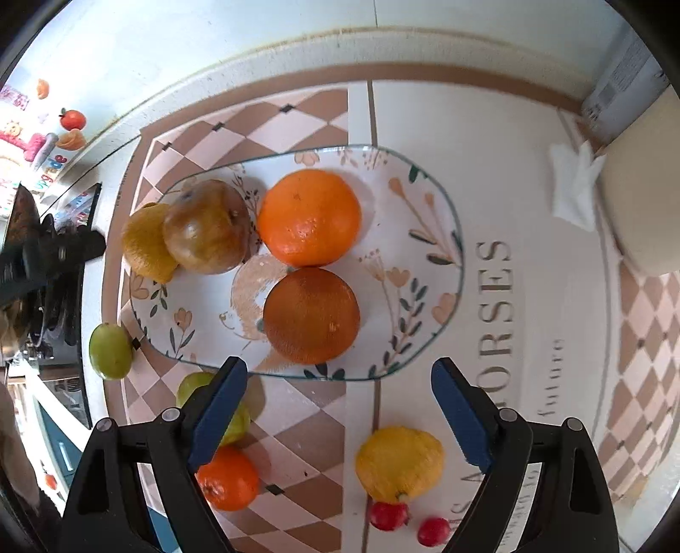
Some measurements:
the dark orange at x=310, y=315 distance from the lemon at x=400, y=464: 9.8 cm.
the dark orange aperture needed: 5.1 cm.
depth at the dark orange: 12.8 cm.
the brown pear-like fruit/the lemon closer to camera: The lemon.
